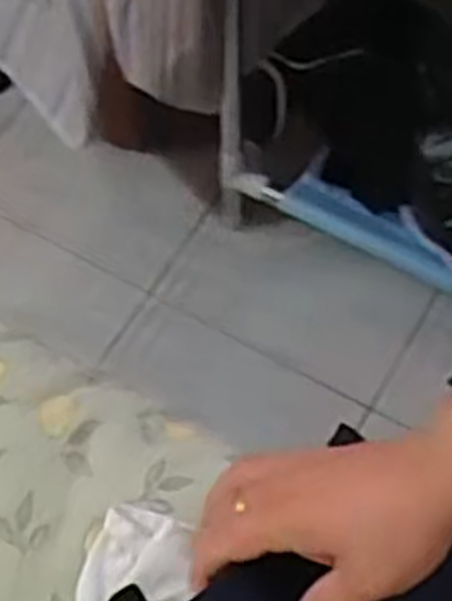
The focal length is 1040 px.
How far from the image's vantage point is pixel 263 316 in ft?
3.933

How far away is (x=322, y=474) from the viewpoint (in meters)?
0.474

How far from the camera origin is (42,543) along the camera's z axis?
1.777 ft

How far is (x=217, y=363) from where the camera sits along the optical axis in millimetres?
1192

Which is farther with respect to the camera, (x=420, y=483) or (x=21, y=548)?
(x=21, y=548)

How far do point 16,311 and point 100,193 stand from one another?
0.174m

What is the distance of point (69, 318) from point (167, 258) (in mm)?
136

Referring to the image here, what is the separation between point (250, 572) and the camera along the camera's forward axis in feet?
1.584

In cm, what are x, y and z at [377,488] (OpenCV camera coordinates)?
(6.6, 8.2, 45.4)

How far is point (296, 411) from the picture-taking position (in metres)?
1.173

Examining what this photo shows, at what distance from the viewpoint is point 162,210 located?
1252 mm

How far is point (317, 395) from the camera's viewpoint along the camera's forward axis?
117.4 centimetres

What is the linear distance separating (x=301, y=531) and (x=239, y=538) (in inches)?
1.32

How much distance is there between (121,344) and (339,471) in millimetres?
751

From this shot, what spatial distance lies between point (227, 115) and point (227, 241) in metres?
0.197

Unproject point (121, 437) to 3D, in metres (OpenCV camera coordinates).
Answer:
(-0.059, 0.077, 0.579)

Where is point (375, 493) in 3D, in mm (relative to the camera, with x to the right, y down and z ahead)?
(65, 85, 454)

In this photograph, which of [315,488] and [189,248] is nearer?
[315,488]

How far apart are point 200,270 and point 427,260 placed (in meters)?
0.261

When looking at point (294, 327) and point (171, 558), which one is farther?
point (294, 327)

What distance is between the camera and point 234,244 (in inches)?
49.09

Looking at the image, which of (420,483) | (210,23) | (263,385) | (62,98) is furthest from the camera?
(263,385)

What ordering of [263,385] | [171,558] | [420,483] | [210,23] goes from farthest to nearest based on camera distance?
1. [263,385]
2. [210,23]
3. [171,558]
4. [420,483]
